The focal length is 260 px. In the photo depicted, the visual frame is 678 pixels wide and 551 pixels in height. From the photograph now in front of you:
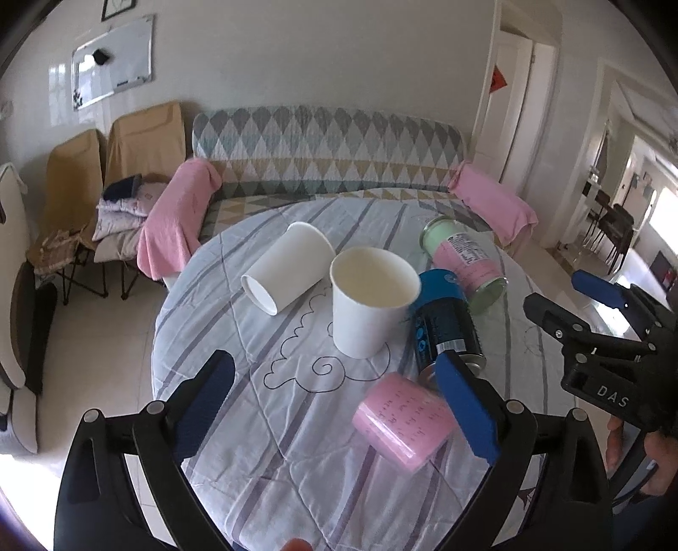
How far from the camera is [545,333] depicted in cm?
27.3

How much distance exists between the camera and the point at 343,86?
1147 mm

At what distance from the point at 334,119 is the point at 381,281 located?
4.116ft

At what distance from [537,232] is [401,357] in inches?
108.75

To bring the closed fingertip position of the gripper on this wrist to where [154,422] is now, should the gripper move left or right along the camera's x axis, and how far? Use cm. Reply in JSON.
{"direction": "left", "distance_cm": 5.4}

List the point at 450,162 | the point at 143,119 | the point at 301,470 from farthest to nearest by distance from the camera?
the point at 450,162, the point at 143,119, the point at 301,470

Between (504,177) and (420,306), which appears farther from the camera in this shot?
(504,177)

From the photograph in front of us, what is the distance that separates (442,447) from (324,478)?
103mm

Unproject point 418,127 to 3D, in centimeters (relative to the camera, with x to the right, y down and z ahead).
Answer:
(50.5, -88.6, 128.4)

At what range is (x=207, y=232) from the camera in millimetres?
938

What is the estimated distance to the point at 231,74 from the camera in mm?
949

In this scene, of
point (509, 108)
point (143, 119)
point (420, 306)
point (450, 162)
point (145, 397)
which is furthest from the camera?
point (509, 108)

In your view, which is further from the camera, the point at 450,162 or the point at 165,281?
the point at 450,162

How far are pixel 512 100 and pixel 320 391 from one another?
9.839 feet

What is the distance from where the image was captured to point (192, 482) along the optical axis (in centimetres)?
13.9

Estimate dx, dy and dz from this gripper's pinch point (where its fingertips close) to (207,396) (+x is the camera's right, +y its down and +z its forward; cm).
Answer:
(-4.6, 0.8, -4.9)

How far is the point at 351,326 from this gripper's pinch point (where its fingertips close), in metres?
0.075

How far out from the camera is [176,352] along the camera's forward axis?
22.1 centimetres

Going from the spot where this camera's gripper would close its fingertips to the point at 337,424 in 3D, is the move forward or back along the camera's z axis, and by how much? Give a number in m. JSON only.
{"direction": "forward", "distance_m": 0.062}

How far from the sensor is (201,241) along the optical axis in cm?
88.7

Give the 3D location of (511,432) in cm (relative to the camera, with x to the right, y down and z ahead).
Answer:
(5.3, 4.5, 5.3)

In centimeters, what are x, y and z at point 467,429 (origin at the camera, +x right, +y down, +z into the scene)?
(4.9, 5.4, 7.4)

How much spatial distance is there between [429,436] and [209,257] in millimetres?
323

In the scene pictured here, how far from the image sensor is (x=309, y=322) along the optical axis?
0.268 metres

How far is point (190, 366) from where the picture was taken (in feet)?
0.698

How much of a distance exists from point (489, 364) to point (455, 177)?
1.522 metres

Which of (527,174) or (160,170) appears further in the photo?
(527,174)
